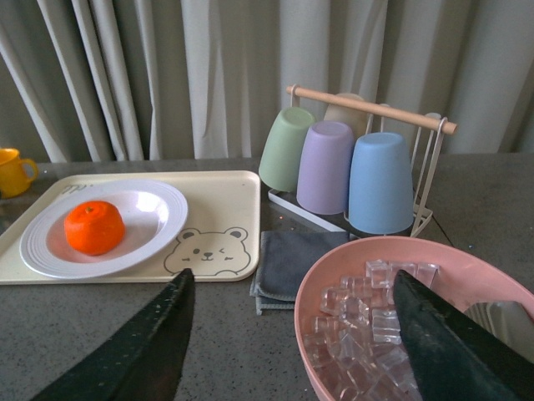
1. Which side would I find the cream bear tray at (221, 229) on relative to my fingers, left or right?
left
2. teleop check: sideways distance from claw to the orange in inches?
left 8.9
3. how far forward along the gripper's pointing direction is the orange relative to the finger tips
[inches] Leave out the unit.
10.6
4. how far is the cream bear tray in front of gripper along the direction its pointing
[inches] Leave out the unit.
13.1
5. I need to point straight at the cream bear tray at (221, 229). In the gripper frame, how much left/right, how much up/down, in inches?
left 3.0, down 8.2
